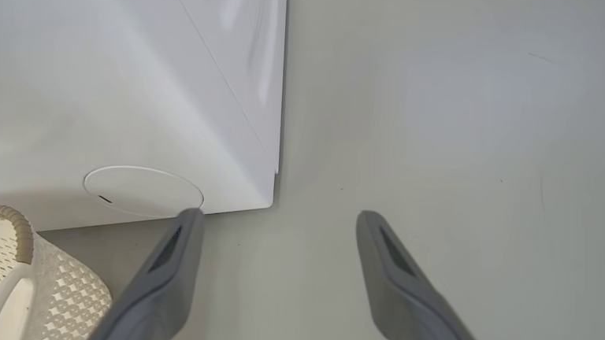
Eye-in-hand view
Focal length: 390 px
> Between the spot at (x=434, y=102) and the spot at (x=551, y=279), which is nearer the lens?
The spot at (x=551, y=279)
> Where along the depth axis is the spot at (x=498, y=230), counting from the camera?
33.1 cm
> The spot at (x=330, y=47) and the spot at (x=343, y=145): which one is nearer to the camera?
The spot at (x=343, y=145)
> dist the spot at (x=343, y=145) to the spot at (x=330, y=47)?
14.8 cm
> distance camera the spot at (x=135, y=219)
40.3 cm
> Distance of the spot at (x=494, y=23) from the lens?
43.6 cm
